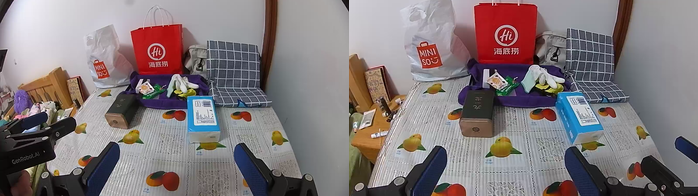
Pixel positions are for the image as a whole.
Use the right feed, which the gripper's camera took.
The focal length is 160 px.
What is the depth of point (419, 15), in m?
0.389
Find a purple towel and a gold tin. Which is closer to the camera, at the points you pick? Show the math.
Purple towel: pixel (524, 100), depth: about 47.7 cm
Gold tin: pixel (477, 114), depth: about 38.3 cm
Depths: 38.3 < 47.7
Closer to the camera: gold tin
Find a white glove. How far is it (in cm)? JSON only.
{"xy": [529, 81], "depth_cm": 54.0}
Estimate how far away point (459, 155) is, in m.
0.362
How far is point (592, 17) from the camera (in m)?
0.612
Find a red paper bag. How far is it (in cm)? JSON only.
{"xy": [506, 31], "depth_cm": 54.0}
